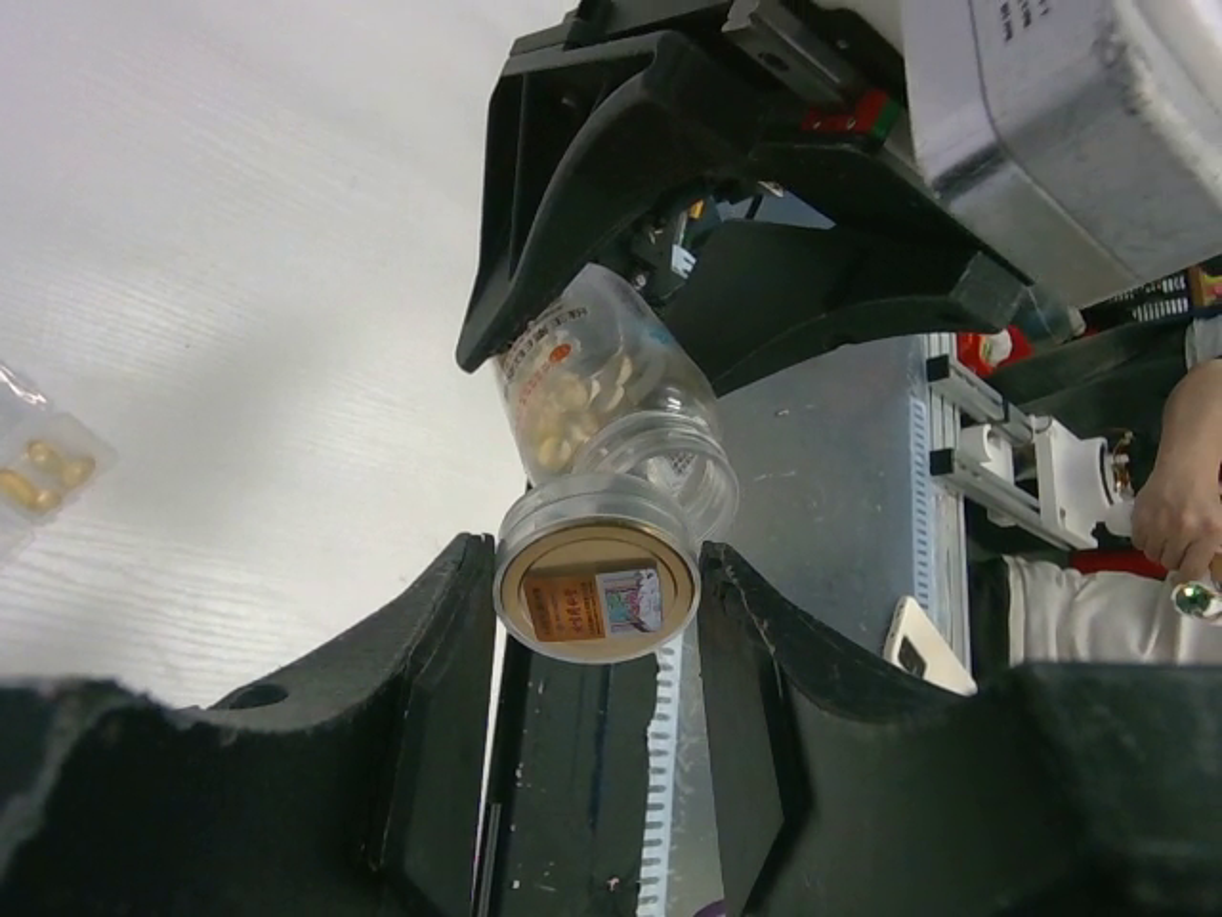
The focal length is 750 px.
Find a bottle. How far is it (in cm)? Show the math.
Location: (608, 405)
Edges: (524, 462), (730, 465)
Size in the image = √((730 - 524)² + (465 - 462)²) = 206 px
Real size ≈ 4.9 cm
Depth = focal length · real size / size in the image = 750 · 4.9 / 206 = 17.8 cm
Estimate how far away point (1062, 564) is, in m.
1.10
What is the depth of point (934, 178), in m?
0.09
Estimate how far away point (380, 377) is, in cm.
40.7
